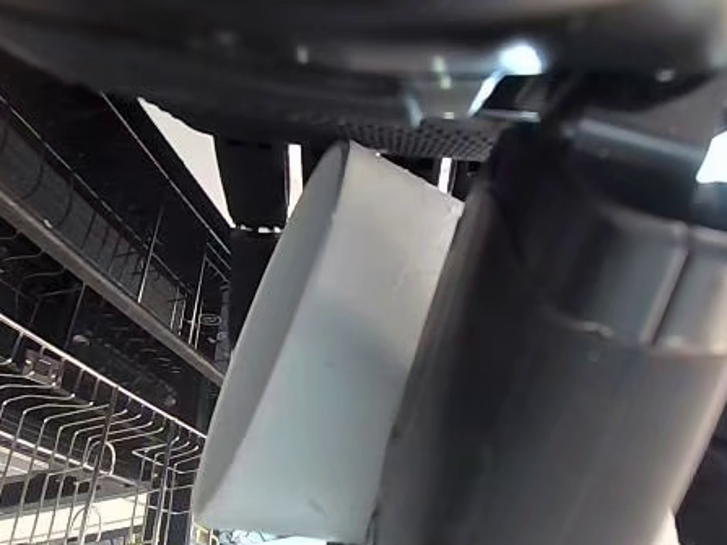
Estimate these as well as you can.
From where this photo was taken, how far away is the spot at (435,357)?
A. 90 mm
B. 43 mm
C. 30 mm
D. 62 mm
D. 62 mm
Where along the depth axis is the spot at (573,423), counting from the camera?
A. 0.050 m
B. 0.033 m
A. 0.050 m
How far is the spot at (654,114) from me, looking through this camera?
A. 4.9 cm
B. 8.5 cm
A. 4.9 cm
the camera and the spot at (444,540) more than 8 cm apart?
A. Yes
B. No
B. No
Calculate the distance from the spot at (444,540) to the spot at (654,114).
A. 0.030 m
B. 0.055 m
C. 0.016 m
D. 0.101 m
B. 0.055 m
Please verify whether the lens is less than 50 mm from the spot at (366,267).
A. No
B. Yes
A. No
